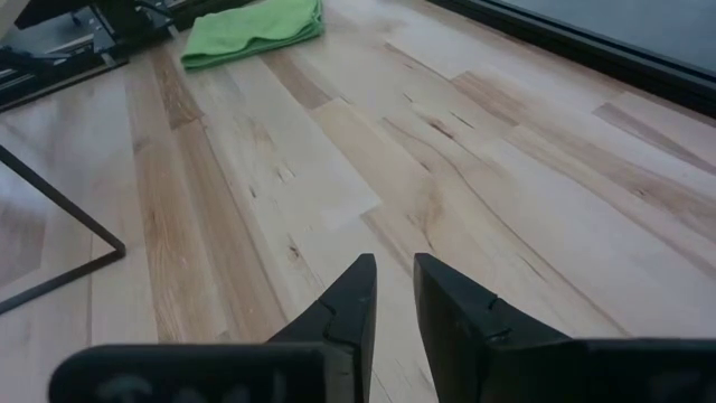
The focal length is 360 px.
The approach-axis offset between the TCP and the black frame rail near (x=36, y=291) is 14.2 cm.
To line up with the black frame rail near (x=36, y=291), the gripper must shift left.
